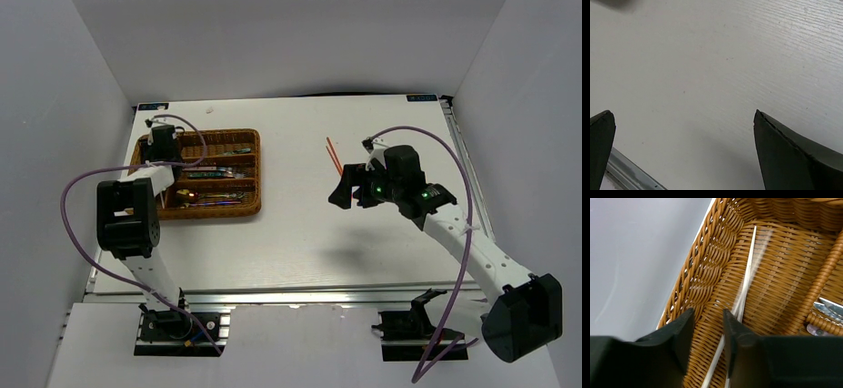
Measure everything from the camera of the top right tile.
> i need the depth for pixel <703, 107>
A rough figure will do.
33 cm.
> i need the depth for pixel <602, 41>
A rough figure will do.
39 cm.
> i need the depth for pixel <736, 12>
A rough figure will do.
31 cm.
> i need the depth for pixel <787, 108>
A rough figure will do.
29 cm.
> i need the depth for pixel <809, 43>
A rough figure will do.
28 cm.
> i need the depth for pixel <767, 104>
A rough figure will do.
30 cm.
